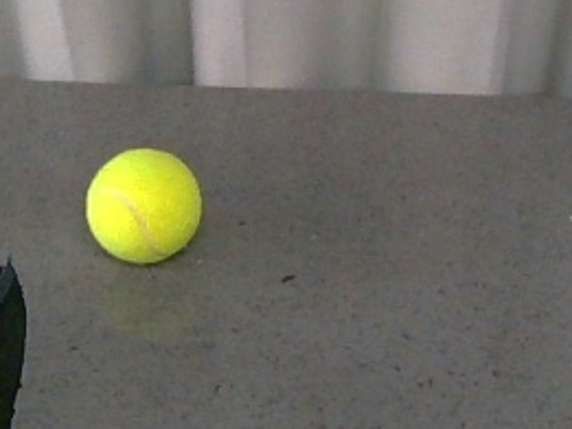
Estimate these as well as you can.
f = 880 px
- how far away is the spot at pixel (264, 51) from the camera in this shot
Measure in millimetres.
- Close to 692 millimetres.
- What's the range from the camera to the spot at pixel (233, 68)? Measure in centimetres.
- It's roughly 70.5 centimetres from the lens.
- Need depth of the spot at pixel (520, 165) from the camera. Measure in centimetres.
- Looks like 62.1 centimetres.
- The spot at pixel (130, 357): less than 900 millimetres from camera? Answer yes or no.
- yes
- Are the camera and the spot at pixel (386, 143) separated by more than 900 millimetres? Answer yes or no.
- no
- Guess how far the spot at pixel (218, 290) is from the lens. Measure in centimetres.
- Around 51.4 centimetres.
